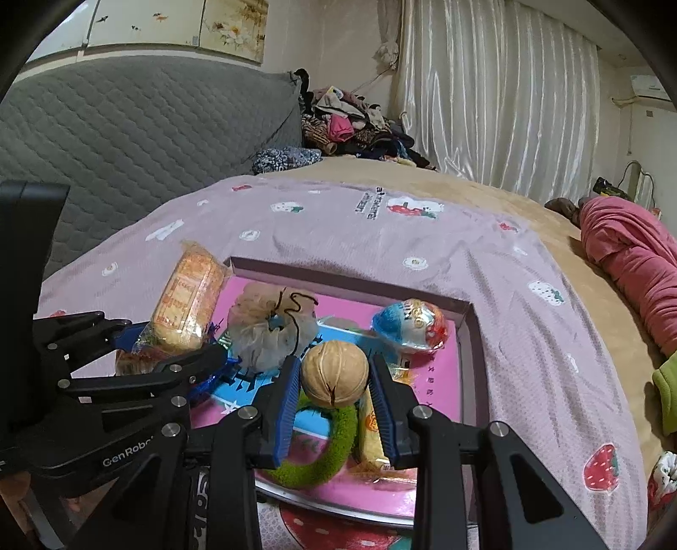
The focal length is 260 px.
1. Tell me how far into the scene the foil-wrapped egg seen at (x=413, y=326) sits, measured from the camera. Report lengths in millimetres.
As far as I can tell, the foil-wrapped egg seen at (x=413, y=326) is 213 mm from the camera.
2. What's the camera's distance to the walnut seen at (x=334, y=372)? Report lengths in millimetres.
Along the camera's viewing axis, the walnut seen at (x=334, y=372) is 107 mm out.
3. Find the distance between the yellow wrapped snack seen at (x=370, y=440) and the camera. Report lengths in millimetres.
Along the camera's viewing axis, the yellow wrapped snack seen at (x=370, y=440) is 148 mm out.
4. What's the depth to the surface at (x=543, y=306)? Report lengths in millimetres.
The camera sees the surface at (x=543, y=306) at a depth of 296 mm.
